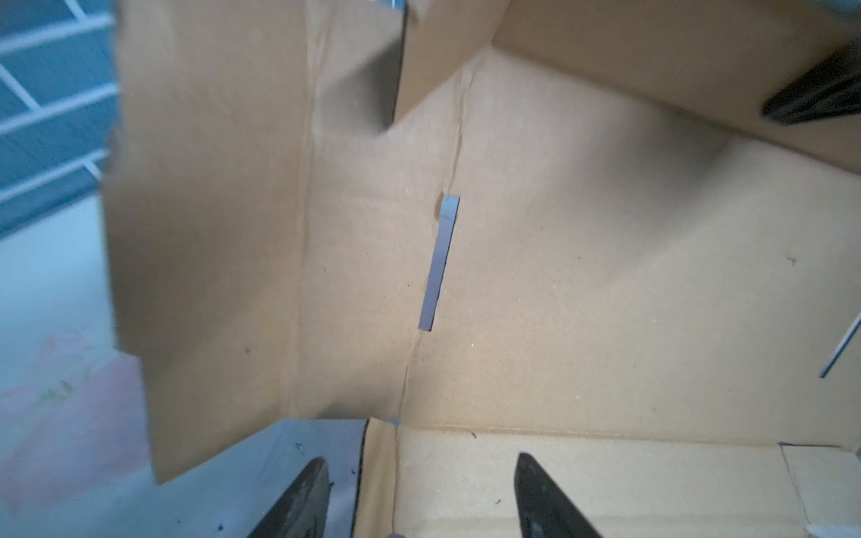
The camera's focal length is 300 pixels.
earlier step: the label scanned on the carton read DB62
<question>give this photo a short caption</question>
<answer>gripper over an open cardboard box</answer>
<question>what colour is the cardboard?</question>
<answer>it's a light brown or tan colour.</answer>
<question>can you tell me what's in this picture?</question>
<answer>a wrist camera view of an opened cardboard box with a thin grey strip on it, dark gripper fingertips at the bottom edge, and a blurry blue and white patterned surface to the left.</answer>
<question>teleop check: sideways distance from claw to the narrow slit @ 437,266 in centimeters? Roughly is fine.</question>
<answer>right: 1</answer>
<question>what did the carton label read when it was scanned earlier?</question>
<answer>the carton label read DB62.</answer>
